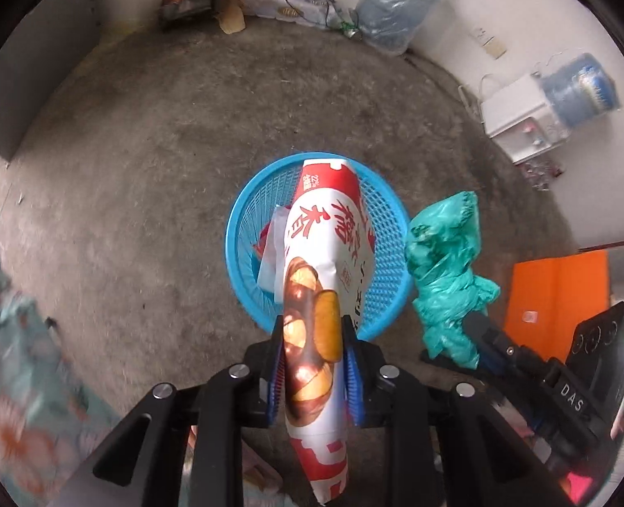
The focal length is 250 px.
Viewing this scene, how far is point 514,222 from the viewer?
0.81 m

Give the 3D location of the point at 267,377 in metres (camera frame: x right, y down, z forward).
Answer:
(-0.015, 0.041, 0.076)

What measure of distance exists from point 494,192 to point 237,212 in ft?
3.19

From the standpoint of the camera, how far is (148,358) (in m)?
0.39

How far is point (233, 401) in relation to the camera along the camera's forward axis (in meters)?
0.06

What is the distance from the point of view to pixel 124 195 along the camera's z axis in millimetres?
418

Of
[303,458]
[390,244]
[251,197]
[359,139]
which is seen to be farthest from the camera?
[359,139]

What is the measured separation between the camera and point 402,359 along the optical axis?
554 mm

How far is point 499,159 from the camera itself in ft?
2.79

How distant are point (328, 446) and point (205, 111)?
638 mm

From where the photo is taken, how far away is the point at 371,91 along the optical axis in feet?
2.12

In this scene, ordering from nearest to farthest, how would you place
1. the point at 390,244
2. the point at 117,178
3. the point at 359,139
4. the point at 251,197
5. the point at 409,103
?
the point at 251,197 → the point at 390,244 → the point at 117,178 → the point at 359,139 → the point at 409,103

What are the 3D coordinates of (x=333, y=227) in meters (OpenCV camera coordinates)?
(0.009, -0.012, 0.111)

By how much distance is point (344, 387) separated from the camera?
92mm

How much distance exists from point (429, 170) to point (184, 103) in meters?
0.69

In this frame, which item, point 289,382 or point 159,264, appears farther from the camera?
point 159,264

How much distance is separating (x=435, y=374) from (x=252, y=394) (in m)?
0.69

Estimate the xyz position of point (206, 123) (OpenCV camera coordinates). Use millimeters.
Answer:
(-241, -300, 489)

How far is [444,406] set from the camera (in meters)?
0.06

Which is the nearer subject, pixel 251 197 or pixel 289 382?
pixel 289 382

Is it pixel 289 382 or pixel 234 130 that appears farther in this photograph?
pixel 234 130

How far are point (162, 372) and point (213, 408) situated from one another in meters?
0.47

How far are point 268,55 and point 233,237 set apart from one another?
63.1 centimetres
